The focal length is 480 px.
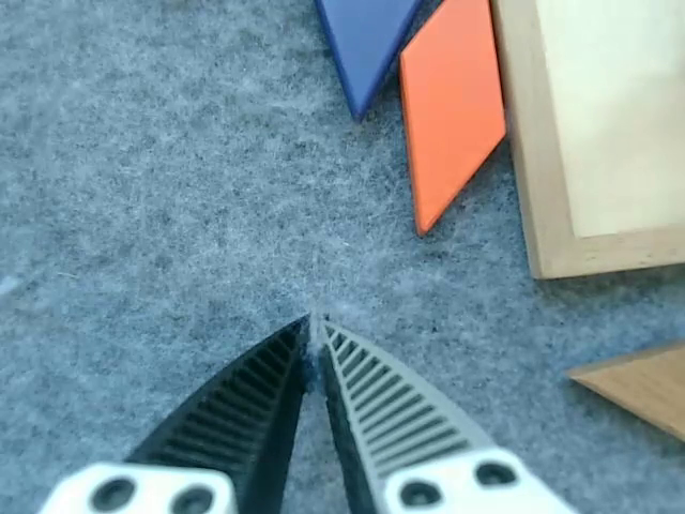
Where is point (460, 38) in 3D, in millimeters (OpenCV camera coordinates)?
(30, -56, 125)

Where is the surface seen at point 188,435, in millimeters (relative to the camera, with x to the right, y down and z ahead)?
(-27, 31, 85)

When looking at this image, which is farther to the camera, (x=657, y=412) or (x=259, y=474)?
(x=657, y=412)

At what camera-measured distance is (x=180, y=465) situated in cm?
7.9

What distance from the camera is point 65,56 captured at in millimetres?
139

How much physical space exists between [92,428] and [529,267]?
0.125 metres

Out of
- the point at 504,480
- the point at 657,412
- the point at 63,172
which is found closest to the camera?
the point at 504,480

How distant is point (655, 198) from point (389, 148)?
2.76 inches

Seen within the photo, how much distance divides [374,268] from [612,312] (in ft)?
0.207

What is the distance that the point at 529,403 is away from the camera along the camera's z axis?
12.6cm

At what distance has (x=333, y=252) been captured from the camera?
0.132 metres

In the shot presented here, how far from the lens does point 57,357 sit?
5.26 inches

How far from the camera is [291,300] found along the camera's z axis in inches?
5.17

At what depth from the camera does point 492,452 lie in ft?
0.243

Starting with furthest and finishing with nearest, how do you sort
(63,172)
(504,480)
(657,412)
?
(63,172), (657,412), (504,480)

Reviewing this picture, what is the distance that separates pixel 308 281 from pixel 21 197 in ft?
0.278

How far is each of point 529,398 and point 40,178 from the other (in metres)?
0.147

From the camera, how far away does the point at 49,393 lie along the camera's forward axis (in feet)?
0.436

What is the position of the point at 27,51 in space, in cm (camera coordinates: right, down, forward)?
(-9.2, -6.0, 14.0)

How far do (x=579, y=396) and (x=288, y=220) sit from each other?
0.294 ft

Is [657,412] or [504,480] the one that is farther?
[657,412]

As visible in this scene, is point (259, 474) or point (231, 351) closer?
point (259, 474)

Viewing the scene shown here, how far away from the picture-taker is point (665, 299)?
4.96 inches
